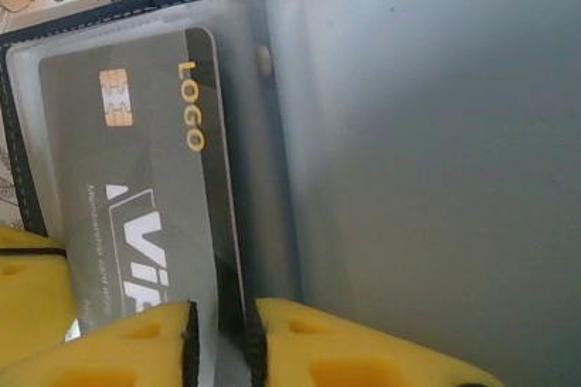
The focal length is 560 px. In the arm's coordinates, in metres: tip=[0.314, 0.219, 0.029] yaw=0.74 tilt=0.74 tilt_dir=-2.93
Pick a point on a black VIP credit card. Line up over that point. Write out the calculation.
Black VIP credit card: at (132, 107)
Going straight down, the gripper lands at: (266, 299)
Error right in the image ~ -0.029 m
Error up in the image ~ 0.036 m
Image right, in the arm's axes = (cos(yaw), sin(yaw)) = (cos(0.74), sin(0.74)) = (0.738, 0.674)
Image up, in the arm's axes = (-sin(yaw), cos(yaw)) = (-0.674, 0.738)
Move = error right * image right + error up * image up = -0.029 * (0.738, 0.674) + 0.036 * (-0.674, 0.738) = (-0.046, 0.007) m
Goal = tip + move = (0.314, 0.219) + (-0.046, 0.007) = (0.268, 0.226) m
Length of the move = sqrt((-0.046)**2 + 0.007**2) = 0.047 m
Lined up before moving (within 0.02 m)? 0.047 >= 0.02, so no
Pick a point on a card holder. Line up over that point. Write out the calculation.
Card holder: at (444, 87)
Going straight down, the gripper lands at: (266, 299)
Error right in the image ~ 0.030 m
Error up in the image ~ 0.040 m
Image right, in the arm's axes = (cos(yaw), sin(yaw)) = (cos(0.74), sin(0.74)) = (0.738, 0.674)
Image up, in the arm's axes = (-sin(yaw), cos(yaw)) = (-0.674, 0.738)
Move = error right * image right + error up * image up = 0.030 * (0.738, 0.674) + 0.040 * (-0.674, 0.738) = (-0.005, 0.050) m
Goal = tip + move = (0.314, 0.219) + (-0.005, 0.050) = (0.309, 0.269) m
Length of the move = sqrt((-0.005)**2 + 0.050**2) = 0.050 m
Lined up before moving (within 0.02 m)? 0.050 >= 0.02, so no
